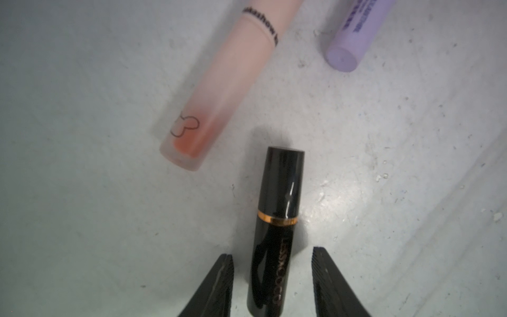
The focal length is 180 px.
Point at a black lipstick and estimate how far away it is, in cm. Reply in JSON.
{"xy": [277, 208], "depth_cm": 7.7}
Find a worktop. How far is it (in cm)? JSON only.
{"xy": [82, 206], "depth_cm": 7.9}
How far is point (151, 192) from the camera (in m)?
0.082
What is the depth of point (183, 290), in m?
0.092
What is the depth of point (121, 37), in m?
0.072
